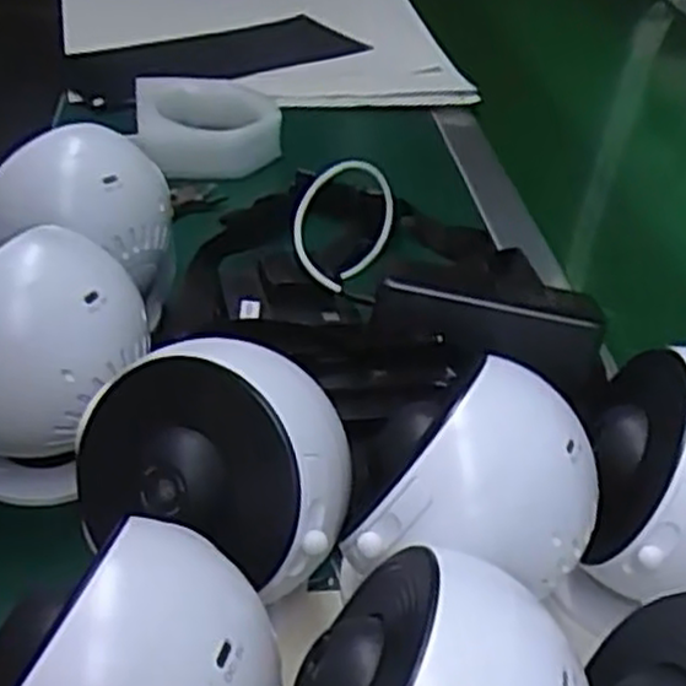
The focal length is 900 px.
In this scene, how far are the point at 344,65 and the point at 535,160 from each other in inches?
25.64

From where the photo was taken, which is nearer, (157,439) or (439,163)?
(157,439)

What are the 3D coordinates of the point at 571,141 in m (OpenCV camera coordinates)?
(0.373, -0.328, 1.494)

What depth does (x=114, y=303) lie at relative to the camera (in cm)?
39.5

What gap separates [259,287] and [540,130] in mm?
1068

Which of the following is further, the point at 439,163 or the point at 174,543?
the point at 439,163

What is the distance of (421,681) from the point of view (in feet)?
0.804

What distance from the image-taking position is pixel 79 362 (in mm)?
381

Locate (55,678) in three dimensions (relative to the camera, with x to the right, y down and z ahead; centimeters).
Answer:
(-8.1, 9.4, 24.7)

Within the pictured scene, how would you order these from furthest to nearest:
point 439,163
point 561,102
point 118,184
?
point 561,102, point 439,163, point 118,184

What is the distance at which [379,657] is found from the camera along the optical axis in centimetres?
26.8

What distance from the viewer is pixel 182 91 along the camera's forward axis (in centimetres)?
78.9

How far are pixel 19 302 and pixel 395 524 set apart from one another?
0.600 feet

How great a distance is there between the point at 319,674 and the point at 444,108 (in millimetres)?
706

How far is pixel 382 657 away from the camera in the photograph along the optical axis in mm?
266

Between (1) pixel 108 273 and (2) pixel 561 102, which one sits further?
(2) pixel 561 102

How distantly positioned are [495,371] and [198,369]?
0.388ft

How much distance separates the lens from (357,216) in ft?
2.218

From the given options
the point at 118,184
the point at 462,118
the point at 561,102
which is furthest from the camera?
the point at 561,102

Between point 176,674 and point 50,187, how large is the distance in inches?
11.67

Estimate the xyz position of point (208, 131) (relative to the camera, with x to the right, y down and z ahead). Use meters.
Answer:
(-0.108, -0.169, 0.728)

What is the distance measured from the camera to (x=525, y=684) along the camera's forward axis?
24.8 cm

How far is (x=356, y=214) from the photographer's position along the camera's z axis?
0.674 m
